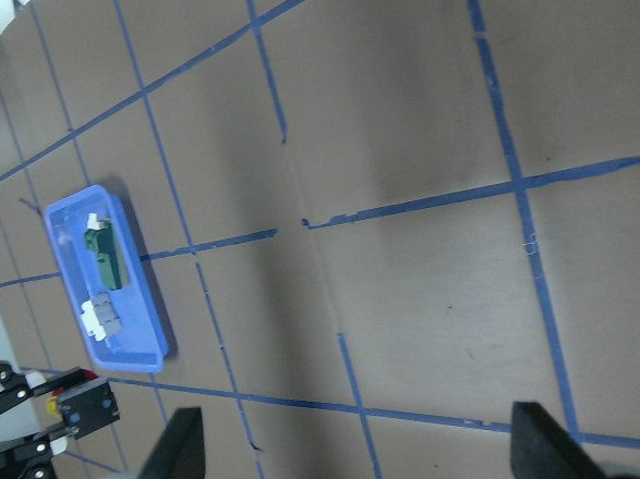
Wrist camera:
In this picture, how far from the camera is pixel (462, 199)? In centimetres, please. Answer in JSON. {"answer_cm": 48.0}
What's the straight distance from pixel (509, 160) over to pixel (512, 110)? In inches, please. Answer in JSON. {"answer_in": 1.7}
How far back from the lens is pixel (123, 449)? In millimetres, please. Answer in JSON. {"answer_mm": 1107}
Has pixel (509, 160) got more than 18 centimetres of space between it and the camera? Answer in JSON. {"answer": true}
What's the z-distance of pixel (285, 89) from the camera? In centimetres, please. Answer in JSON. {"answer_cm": 57.6}
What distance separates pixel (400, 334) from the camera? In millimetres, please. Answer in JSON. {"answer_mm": 564}
